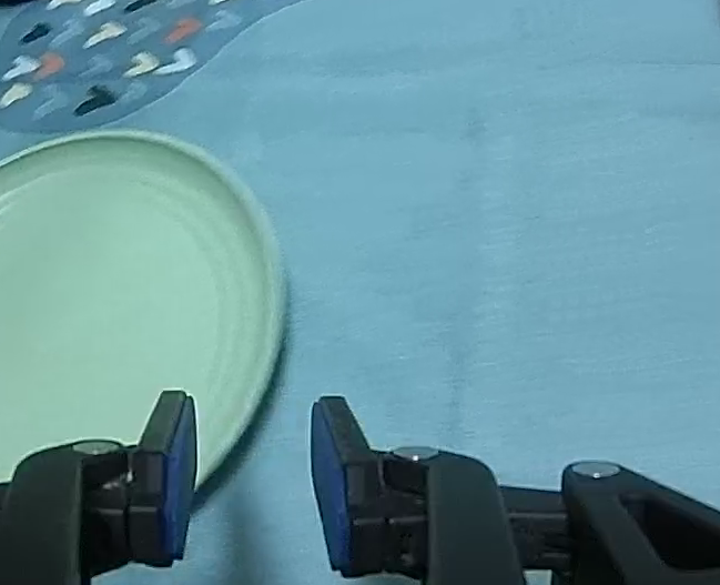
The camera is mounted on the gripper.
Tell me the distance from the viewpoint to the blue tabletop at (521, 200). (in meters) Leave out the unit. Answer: 0.240
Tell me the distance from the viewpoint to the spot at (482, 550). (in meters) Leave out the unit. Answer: 0.078
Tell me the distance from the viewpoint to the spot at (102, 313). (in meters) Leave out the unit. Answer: 0.241
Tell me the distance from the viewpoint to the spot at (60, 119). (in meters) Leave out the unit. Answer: 0.291
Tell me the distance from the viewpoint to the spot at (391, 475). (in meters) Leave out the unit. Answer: 0.105
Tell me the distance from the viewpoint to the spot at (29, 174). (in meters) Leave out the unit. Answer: 0.267
